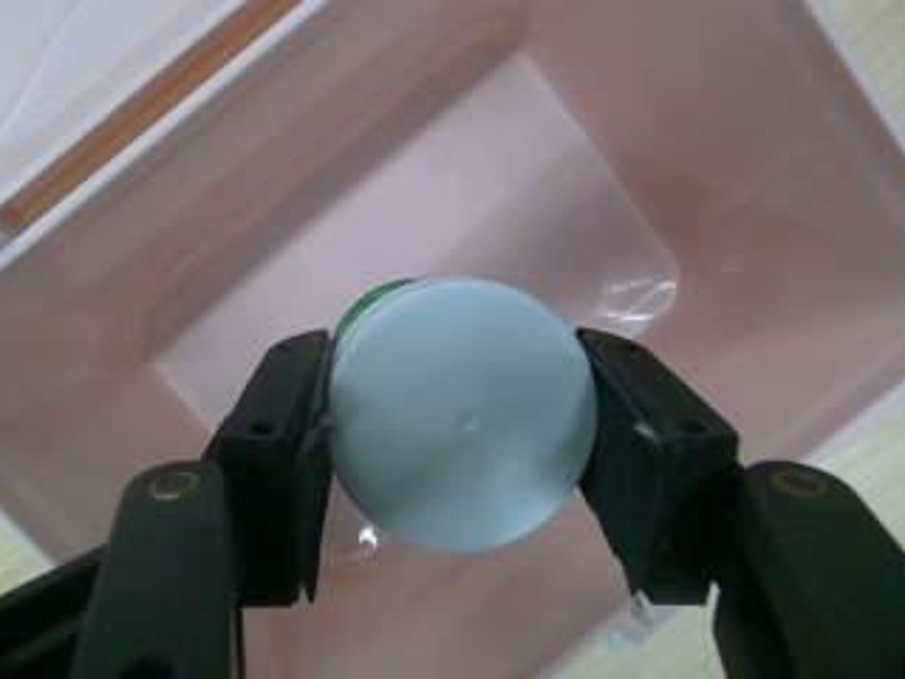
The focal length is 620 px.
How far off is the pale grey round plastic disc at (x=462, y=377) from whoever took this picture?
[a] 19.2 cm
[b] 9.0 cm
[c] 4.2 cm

b

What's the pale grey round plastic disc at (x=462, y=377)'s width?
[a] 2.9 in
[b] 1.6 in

b

